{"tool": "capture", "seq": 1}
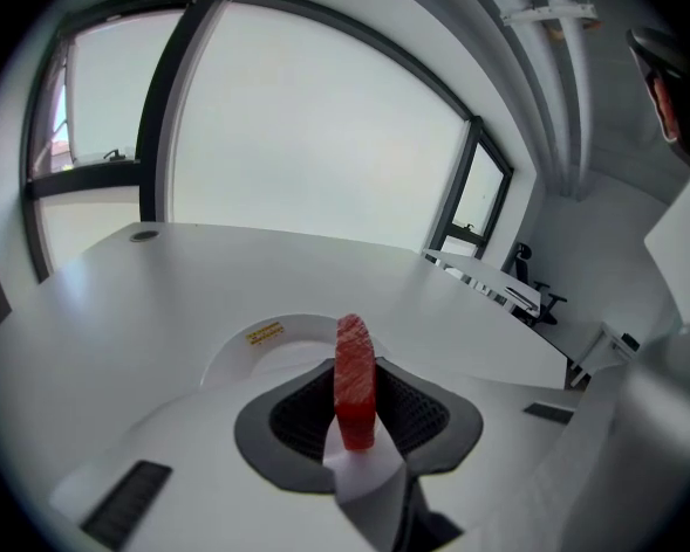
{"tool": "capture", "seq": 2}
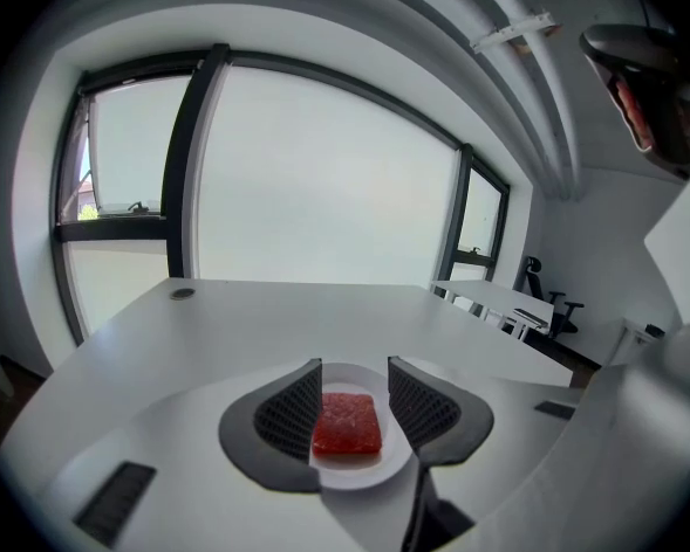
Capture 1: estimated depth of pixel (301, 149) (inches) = 26.0
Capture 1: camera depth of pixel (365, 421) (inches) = 2.8
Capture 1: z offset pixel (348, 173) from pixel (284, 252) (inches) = 16.9
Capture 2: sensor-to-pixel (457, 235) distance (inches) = 46.0
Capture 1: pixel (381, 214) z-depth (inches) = 38.9
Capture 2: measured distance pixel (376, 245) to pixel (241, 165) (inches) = 32.0
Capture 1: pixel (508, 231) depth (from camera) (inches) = 52.0
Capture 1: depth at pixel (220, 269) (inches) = 9.9
